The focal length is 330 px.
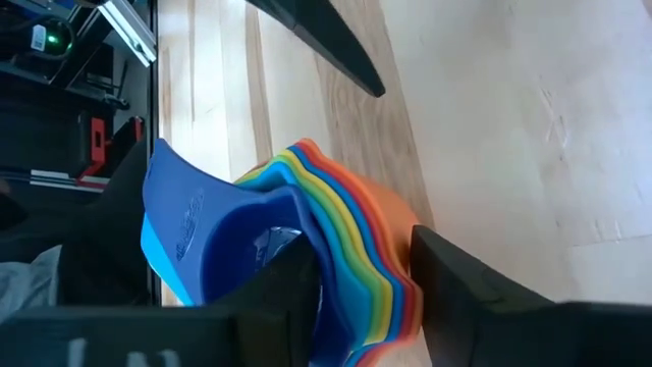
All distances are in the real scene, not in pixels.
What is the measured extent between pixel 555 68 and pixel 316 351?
0.419 ft

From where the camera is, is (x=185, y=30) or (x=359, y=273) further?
(x=185, y=30)

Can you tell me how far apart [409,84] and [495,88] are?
0.127 feet

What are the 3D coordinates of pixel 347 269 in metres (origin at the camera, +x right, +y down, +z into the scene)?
(0.004, 0.021, 0.084)

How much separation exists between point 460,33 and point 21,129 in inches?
85.00

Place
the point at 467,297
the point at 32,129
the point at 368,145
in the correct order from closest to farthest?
the point at 467,297 → the point at 368,145 → the point at 32,129

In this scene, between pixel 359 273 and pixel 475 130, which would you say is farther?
pixel 475 130

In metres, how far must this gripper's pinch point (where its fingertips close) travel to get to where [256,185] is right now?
0.042

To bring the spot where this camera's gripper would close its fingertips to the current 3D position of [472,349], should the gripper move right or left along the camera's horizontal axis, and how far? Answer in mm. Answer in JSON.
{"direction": "right", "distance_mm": 18}

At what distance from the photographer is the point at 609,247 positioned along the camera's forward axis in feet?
0.348

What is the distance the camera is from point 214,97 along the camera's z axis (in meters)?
0.253

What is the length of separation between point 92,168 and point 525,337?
7.048ft

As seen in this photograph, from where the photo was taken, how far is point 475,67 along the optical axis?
13.9cm

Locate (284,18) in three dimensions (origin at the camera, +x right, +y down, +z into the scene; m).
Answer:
(-0.014, -0.050, 0.099)

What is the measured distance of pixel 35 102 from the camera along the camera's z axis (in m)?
1.654

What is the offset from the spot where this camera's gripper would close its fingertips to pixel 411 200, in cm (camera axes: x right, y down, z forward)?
(2.6, -1.2, 4.0)

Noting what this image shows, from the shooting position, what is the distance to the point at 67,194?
1.706m

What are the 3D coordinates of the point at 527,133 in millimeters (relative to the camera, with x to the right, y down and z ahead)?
(74, -20, 124)

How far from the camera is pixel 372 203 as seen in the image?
9.6 centimetres

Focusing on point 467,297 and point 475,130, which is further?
point 475,130

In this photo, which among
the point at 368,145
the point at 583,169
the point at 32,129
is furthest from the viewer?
the point at 32,129

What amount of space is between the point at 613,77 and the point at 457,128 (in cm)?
5.2

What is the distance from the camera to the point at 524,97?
12.6cm

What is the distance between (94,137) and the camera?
1.754m

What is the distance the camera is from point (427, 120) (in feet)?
0.487

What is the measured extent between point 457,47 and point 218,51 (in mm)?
187

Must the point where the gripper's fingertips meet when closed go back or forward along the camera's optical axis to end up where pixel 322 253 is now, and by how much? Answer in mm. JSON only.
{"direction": "back", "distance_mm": 24}
